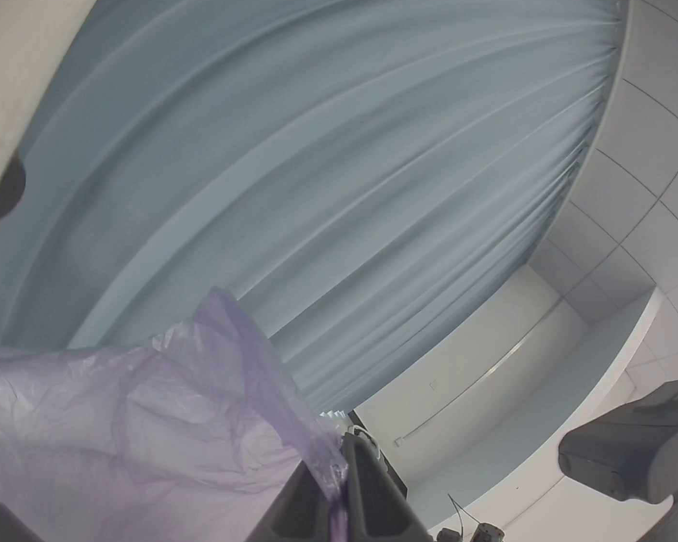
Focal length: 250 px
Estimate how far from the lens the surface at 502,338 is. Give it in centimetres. 212.8
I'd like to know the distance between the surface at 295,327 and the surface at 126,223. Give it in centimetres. 56.6
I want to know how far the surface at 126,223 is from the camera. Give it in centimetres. 28.0
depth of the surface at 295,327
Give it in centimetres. 76.4
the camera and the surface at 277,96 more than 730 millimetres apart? no
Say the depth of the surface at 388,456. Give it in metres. 2.002
